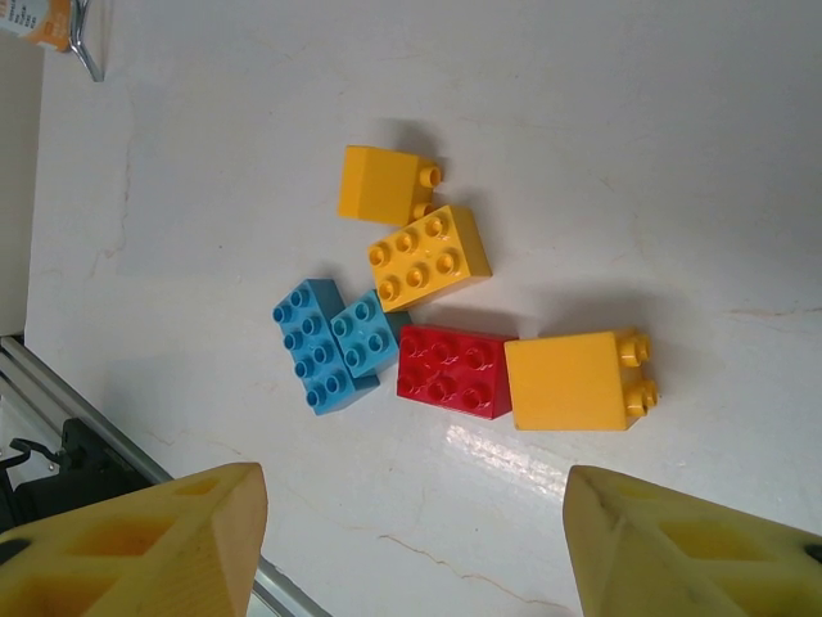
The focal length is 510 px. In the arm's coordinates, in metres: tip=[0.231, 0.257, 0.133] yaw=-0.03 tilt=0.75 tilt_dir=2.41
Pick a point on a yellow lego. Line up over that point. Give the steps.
Yellow lego: at (581, 382)
Where the gripper would land: (572, 409)
Error right in the image ≈ 0.003 m
Error up in the image ≈ 0.009 m
Image right, in the arm's axes = (cos(yaw), sin(yaw)) = (cos(-0.03), sin(-0.03)) = (1.000, -0.030)
Image up, in the arm's axes = (-sin(yaw), cos(yaw)) = (0.030, 1.000)
Move = error right * image right + error up * image up = 0.003 * (1.000, -0.030) + 0.009 * (0.030, 1.000) = (0.003, 0.009) m
Target = tip + move = (0.231, 0.257) + (0.003, 0.009) = (0.234, 0.266) m
Distance to move = sqrt(0.003^2 + 0.009^2) = 0.009 m
Lined up before the move (within 0.02 m)? 0.009 < 0.02, so yes
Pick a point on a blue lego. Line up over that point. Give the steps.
Blue lego: at (303, 315)
Where the gripper would land: (572, 409)
Error right in the image ≈ -0.142 m
Error up in the image ≈ 0.028 m
Image right, in the arm's axes = (cos(yaw), sin(yaw)) = (cos(-0.03), sin(-0.03)) = (1.000, -0.030)
Image up, in the arm's axes = (-sin(yaw), cos(yaw)) = (0.030, 1.000)
Move = error right * image right + error up * image up = -0.142 * (1.000, -0.030) + 0.028 * (0.030, 1.000) = (-0.141, 0.032) m
Target = tip + move = (0.231, 0.257) + (-0.141, 0.032) = (0.090, 0.289) m
Distance to move = sqrt((-0.141)^2 + 0.032^2) = 0.145 m
Lined up before the move (within 0.02 m)? 0.145 >= 0.02, so no
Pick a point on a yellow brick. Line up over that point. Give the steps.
Yellow brick: at (389, 185)
Where the gripper would land: (572, 409)
Error right in the image ≈ -0.084 m
Error up in the image ≈ 0.087 m
Image right, in the arm's axes = (cos(yaw), sin(yaw)) = (cos(-0.03), sin(-0.03)) = (1.000, -0.030)
Image up, in the arm's axes = (-sin(yaw), cos(yaw)) = (0.030, 1.000)
Move = error right * image right + error up * image up = -0.084 * (1.000, -0.030) + 0.087 * (0.030, 1.000) = (-0.081, 0.090) m
Target = tip + move = (0.231, 0.257) + (-0.081, 0.090) = (0.150, 0.347) m
Distance to move = sqrt((-0.081)^2 + 0.090^2) = 0.121 m
Lined up before the move (within 0.02 m)? 0.121 >= 0.02, so no
